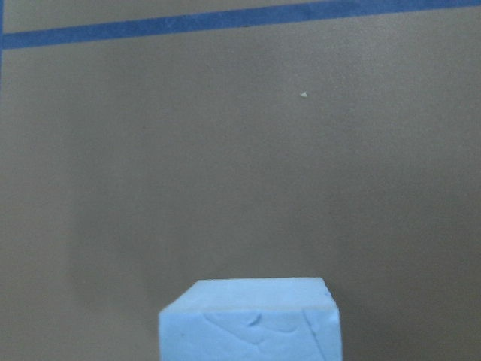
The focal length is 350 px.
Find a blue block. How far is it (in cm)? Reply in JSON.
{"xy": [249, 319], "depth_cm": 11.7}
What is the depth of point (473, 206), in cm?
16.5
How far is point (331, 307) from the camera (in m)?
0.12
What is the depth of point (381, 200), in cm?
17.0
